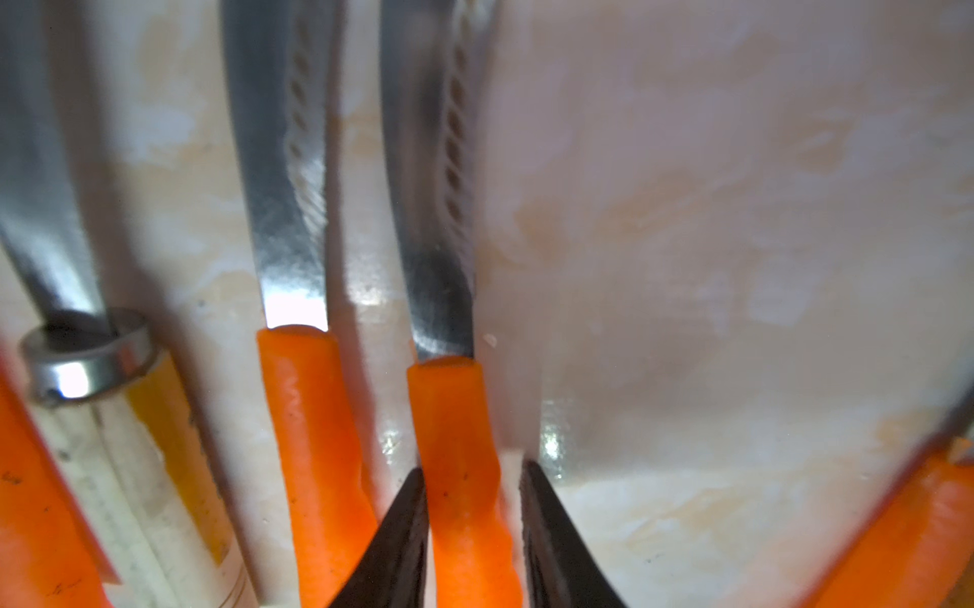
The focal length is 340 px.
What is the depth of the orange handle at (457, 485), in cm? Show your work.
Actual span ≈ 1.8 cm
Opposite edges: (427, 489), (500, 480)
Apparent span = √((500 - 427)² + (489 - 480)²) = 74 px
Depth = focal length × actual span / apparent span = 340 × 1.8 / 74 = 8.3 cm
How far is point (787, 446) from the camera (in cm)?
8.7
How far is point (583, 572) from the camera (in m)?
0.061
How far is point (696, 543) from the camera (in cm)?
10.7
